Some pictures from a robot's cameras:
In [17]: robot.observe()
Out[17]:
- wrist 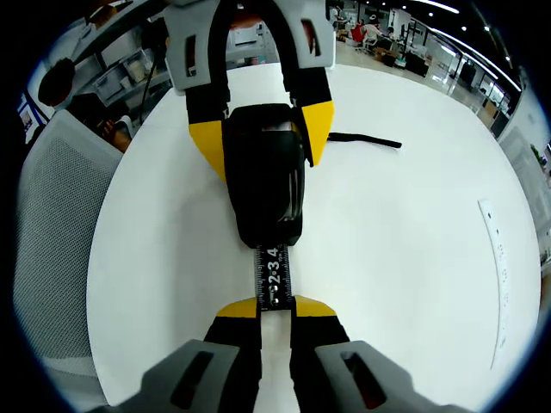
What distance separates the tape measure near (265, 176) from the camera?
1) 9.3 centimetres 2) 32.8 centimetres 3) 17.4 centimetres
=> 1
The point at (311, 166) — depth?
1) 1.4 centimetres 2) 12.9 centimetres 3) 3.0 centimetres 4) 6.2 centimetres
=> 2
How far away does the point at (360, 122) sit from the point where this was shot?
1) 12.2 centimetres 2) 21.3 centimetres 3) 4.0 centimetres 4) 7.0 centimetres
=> 2
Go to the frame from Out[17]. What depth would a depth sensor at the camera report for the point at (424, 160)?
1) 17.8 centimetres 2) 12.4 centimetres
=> 1
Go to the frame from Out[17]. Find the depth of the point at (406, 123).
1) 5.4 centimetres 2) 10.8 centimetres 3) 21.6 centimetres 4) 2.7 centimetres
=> 3
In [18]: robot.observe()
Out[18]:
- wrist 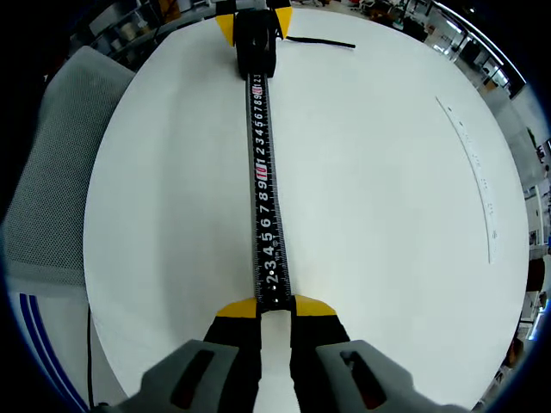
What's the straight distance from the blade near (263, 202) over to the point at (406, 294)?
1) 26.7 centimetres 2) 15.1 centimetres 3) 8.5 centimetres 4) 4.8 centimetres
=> 2
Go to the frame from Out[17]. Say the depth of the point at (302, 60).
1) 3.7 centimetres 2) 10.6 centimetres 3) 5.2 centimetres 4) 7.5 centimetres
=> 4
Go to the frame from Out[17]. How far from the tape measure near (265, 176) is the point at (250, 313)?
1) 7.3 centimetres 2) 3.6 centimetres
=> 1
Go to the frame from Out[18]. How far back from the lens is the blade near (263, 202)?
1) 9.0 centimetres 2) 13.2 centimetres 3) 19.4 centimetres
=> 2
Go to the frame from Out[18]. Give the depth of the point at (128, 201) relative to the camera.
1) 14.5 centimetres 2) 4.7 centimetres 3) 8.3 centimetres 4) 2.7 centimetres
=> 1
